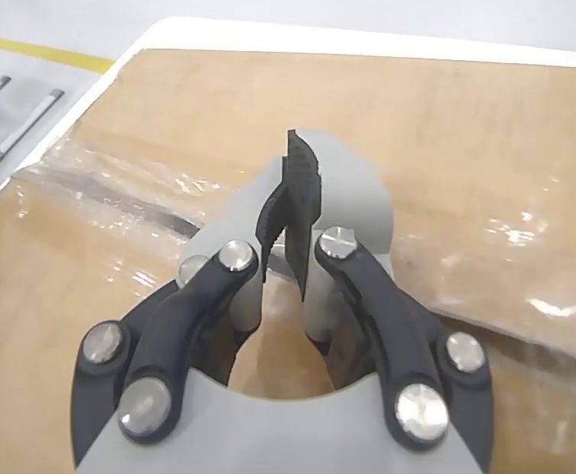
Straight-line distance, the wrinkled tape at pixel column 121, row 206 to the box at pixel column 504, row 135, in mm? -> Measured in 3D, the distance from the wrinkled tape at pixel column 121, row 206 to the box at pixel column 504, row 135 is 185 mm.
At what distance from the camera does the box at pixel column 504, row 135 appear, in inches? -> The box at pixel column 504, row 135 is at a depth of 5.3 in.
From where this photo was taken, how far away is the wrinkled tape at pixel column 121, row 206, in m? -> Relative to the camera, the wrinkled tape at pixel column 121, row 206 sits at a depth of 0.194 m.
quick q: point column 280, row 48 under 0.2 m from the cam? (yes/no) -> no
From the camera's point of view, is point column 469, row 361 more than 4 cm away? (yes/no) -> yes
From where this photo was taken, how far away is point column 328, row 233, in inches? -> From where the picture was taken, point column 328, row 233 is about 3.6 in away.
